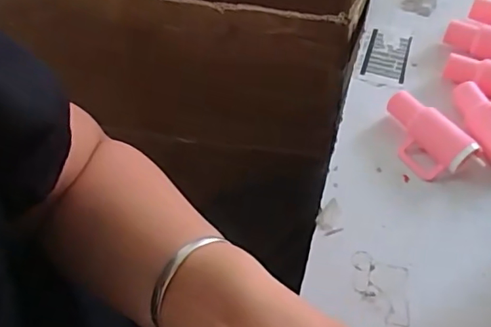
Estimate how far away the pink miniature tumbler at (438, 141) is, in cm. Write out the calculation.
Edges: (386, 104), (461, 167)
Actual size ≈ 7.8 cm
Size in the image = √((461 − 386)² + (167 − 104)²) = 98 px
Focal length ≈ 510 px
Depth = focal length × actual size / size in the image = 510 × 7.8 / 98 = 40.6 cm
